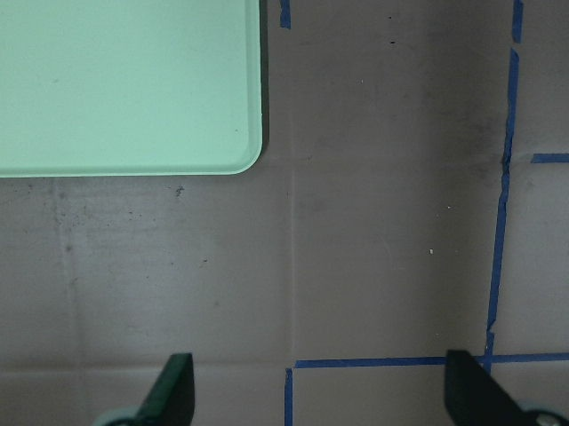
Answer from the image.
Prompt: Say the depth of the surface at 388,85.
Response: 42 centimeters.

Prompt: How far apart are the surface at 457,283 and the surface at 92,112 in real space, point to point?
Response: 43 centimeters.

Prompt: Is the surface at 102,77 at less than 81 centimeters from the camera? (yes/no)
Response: Yes.

